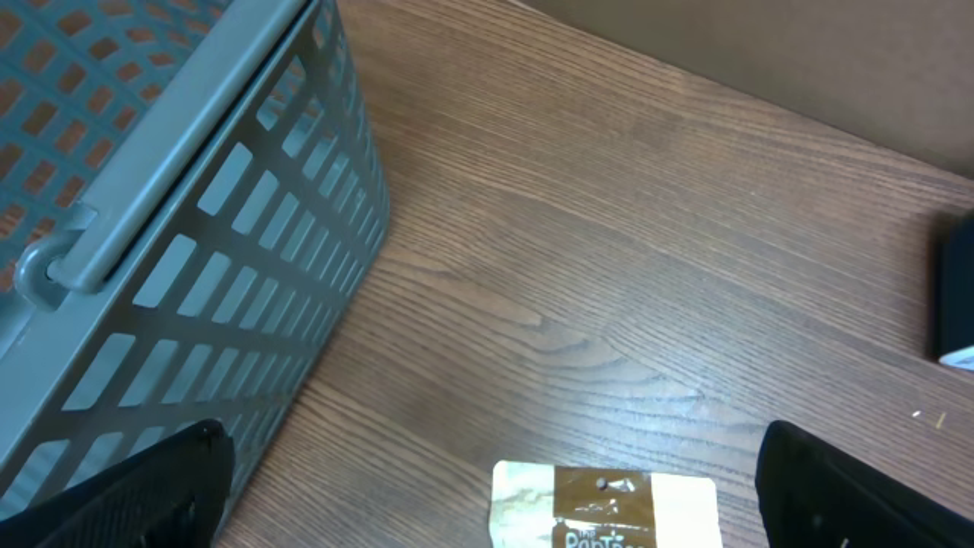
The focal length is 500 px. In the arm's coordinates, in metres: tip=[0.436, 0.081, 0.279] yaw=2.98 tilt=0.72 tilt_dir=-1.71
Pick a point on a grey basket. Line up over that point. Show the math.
Grey basket: pixel (184, 279)
Going straight down, the gripper lands at: (495, 421)
Gap right in the picture ≈ -0.102 m
Gap up in the picture ≈ 0.048 m
Picture right, in the arm's axes = (cos(yaw), sin(yaw)) = (cos(2.98), sin(2.98)) = (-0.987, 0.161)
Picture up, in the arm's axes = (-sin(yaw), cos(yaw)) = (-0.161, -0.987)
Move = gap right × picture right + gap up × picture up = -0.102 × (-0.987, 0.161) + 0.048 × (-0.161, -0.987) = (0.093, -0.064) m
Target = tip + move = (0.436, 0.081) + (0.093, -0.064) = (0.529, 0.017) m
Distance to move = √(0.093² + (-0.064)²) = 0.113 m
Lined up before the move (within 0.02 m)? 0.113 ≥ 0.02, so no
